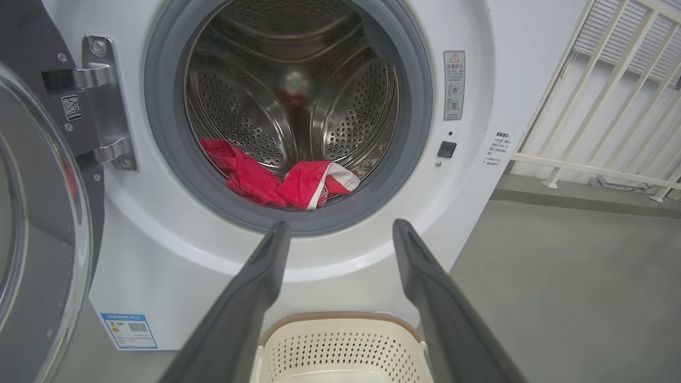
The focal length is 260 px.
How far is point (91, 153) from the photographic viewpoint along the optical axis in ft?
0.886

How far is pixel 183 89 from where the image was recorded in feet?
1.061

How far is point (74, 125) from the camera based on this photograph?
23.8cm

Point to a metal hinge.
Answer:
[104, 101]

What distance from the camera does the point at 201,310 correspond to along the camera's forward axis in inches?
19.01

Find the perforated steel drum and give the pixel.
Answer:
[240,106]
